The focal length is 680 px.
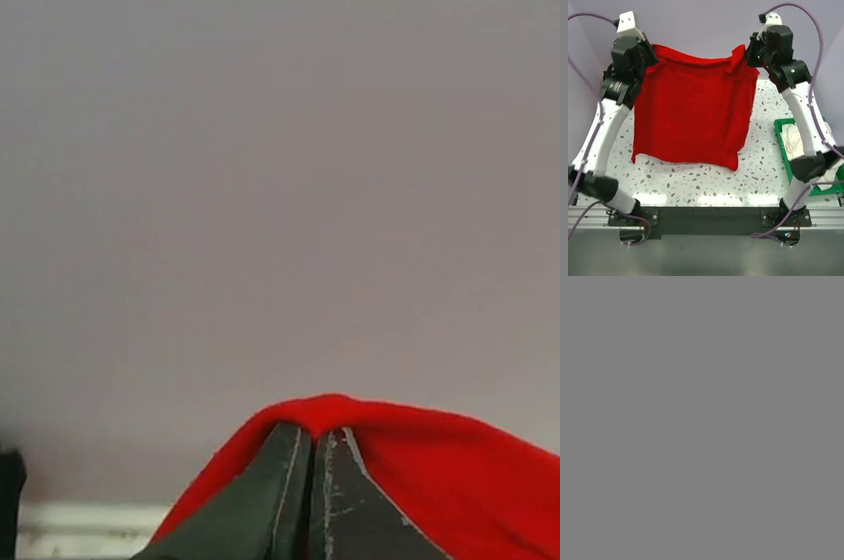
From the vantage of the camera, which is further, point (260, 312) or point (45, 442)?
point (45, 442)

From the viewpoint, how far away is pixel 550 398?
0.523m

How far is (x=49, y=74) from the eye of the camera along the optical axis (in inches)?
12.29

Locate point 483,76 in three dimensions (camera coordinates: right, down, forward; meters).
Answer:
(0.098, -0.097, 0.319)

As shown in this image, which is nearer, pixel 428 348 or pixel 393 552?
pixel 393 552

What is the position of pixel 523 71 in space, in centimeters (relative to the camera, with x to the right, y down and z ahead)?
(11.7, -10.0, 31.8)

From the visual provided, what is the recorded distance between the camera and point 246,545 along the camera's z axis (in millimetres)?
77

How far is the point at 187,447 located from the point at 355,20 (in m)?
0.361

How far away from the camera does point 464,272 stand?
41.4 centimetres

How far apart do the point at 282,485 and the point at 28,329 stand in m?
0.367

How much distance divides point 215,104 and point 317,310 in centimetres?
15.7

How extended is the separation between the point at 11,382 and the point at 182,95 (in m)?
0.252

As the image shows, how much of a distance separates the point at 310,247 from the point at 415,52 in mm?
128

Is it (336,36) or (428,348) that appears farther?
(428,348)

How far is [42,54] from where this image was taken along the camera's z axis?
1.001 feet

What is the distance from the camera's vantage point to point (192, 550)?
7.5 cm

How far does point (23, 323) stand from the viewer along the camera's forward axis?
428 mm

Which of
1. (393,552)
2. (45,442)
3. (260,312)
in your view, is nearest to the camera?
(393,552)

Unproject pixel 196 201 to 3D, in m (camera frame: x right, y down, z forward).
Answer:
(-0.043, -0.041, 0.365)

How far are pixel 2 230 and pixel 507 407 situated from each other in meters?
0.388

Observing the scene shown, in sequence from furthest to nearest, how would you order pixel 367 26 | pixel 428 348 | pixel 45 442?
pixel 45 442
pixel 428 348
pixel 367 26

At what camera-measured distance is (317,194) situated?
0.365 metres

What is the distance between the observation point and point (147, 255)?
39.1cm
